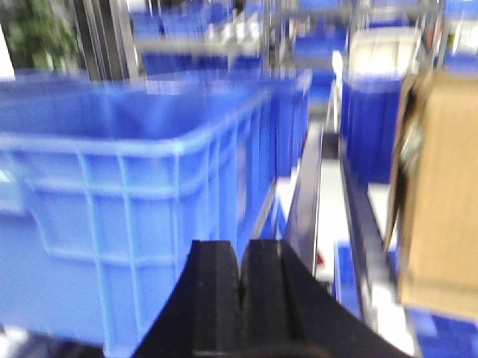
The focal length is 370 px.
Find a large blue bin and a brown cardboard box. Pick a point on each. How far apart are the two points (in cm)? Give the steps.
Large blue bin: at (291, 126), depth ≈ 62.3 cm
Brown cardboard box: at (434, 194), depth ≈ 29.6 cm
Offset across the image ≈ 11.2 cm
Depth offset = 62.3 − 29.6 = 32.7 cm
Straight-line distance = √(offset across the image² + depth offset²) = √(11.2² + 32.7²) = 34.6 cm
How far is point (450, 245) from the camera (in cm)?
30.2
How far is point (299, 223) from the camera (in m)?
0.469
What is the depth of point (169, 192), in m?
0.229
